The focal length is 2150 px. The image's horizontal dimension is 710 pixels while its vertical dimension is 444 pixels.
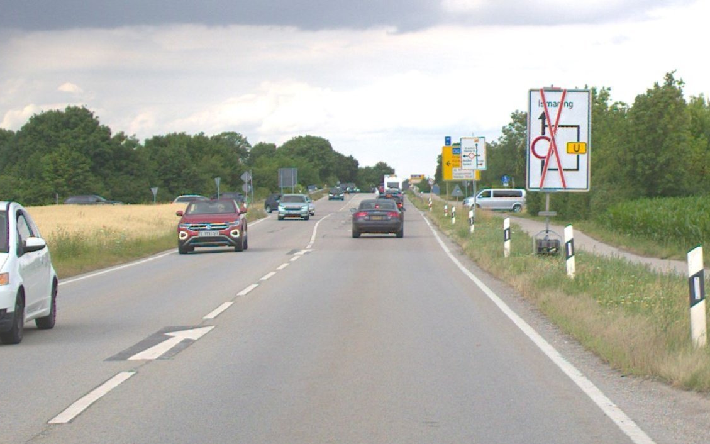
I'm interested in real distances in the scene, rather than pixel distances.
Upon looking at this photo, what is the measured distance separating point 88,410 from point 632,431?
382 centimetres

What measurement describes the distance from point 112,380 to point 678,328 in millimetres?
5265

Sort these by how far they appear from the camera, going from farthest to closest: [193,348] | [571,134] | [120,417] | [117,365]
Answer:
[571,134] → [193,348] → [117,365] → [120,417]

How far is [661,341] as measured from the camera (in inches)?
728

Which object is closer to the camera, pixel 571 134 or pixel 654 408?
pixel 654 408

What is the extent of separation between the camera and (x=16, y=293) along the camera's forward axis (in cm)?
2283

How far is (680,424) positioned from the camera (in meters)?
14.1

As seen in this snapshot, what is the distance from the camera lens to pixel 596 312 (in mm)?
24080

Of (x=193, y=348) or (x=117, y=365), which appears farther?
(x=193, y=348)

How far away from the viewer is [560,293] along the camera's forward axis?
95.5 ft

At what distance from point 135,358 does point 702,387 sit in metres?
6.08

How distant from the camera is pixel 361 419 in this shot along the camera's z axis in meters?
14.4

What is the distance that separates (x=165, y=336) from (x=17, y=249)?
1903 mm

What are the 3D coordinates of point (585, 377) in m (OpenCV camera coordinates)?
(1.88, 1.27, 17.63)

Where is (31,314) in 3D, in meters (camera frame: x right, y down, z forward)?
(-3.43, 0.98, 22.92)

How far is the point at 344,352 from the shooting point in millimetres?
20402

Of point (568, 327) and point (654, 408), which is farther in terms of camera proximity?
point (568, 327)

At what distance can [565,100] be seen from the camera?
139 feet

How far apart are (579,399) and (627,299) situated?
8.75m

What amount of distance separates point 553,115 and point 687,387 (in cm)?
2621

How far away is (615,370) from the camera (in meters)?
18.3

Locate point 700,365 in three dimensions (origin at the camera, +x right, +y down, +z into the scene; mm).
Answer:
(2699, 1114, 16760)

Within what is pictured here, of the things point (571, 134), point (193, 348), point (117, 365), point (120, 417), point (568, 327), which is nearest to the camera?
point (120, 417)
